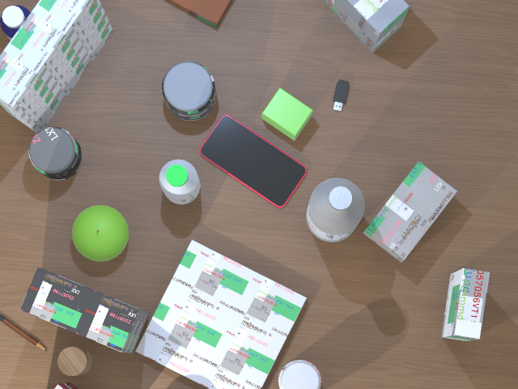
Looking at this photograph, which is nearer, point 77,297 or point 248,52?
point 77,297

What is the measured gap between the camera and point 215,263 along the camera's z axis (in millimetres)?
2695

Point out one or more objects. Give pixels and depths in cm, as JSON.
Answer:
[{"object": "cylinder", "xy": [74, 361], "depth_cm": 261.9}]

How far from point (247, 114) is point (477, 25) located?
36.3cm

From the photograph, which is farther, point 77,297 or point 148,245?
point 148,245

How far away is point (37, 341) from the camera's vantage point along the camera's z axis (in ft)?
8.860

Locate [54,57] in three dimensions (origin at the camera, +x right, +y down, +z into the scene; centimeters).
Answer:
(-27.2, -18.1, 248.2)

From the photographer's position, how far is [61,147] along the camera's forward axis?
263.4 centimetres

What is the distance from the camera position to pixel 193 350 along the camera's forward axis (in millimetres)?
2684

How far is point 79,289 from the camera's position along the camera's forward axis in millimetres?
2509

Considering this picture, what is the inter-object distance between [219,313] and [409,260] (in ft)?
0.940

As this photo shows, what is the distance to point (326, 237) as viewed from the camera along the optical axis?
103.59 inches

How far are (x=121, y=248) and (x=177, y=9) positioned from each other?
0.367m

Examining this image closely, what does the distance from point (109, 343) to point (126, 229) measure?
226mm

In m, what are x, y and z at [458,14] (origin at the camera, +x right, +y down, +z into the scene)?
(0.294, -0.264, 2.748)

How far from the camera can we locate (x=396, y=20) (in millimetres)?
2611

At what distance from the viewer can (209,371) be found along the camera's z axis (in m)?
2.681
